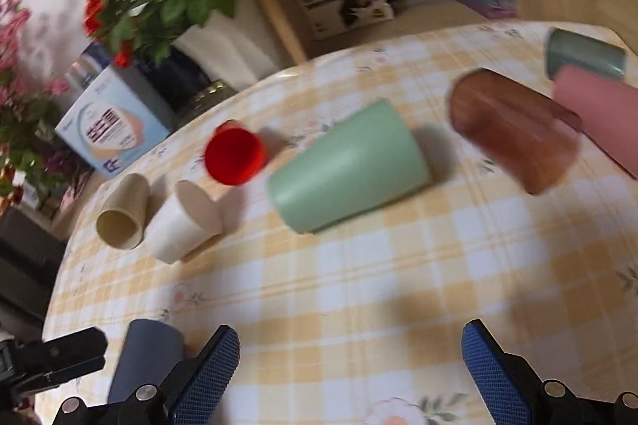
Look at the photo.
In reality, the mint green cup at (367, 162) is 6.0 cm wide.
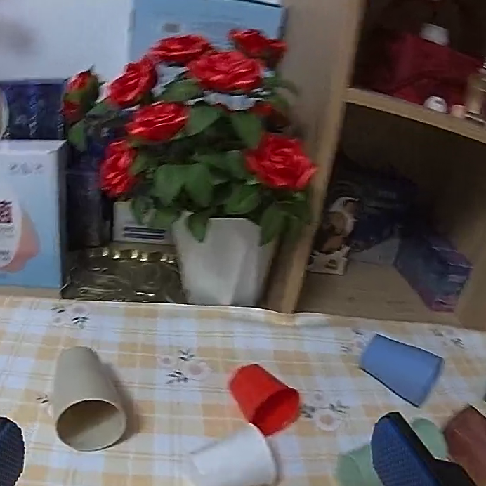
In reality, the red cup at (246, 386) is 5.4 cm wide.
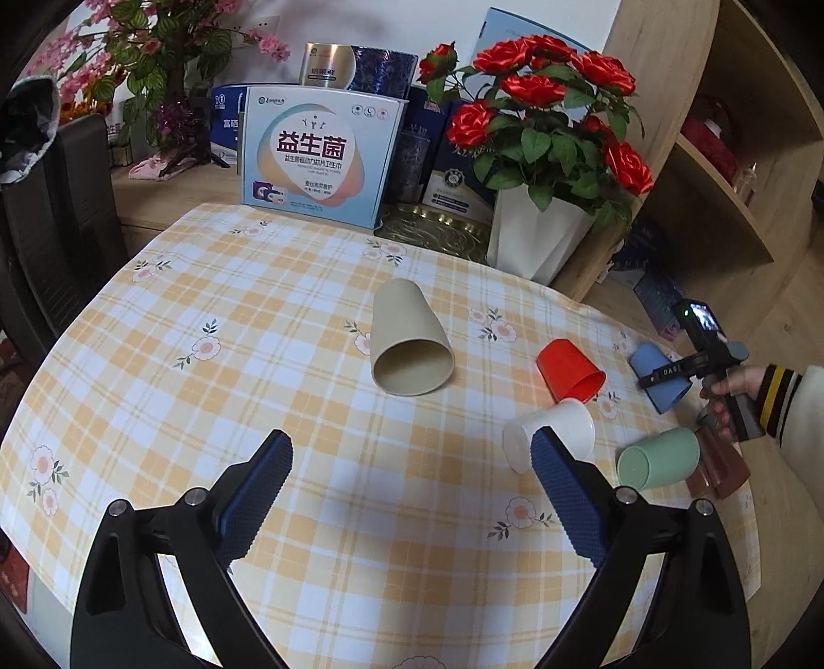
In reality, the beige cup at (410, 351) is 6.3 cm wide.
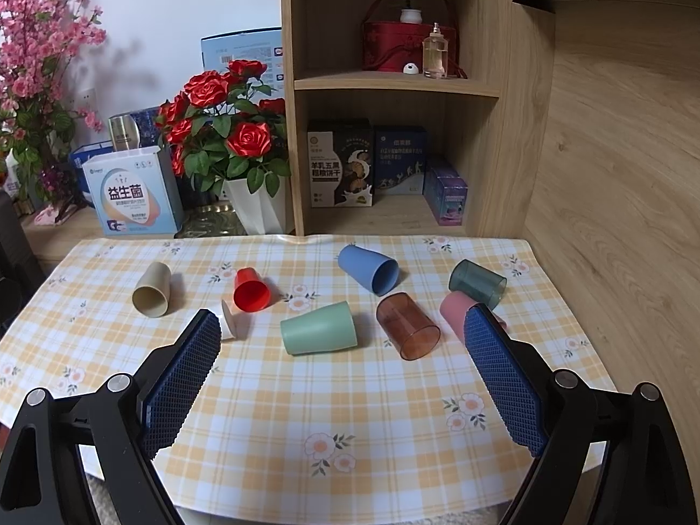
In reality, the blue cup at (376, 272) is 6.4 cm wide.
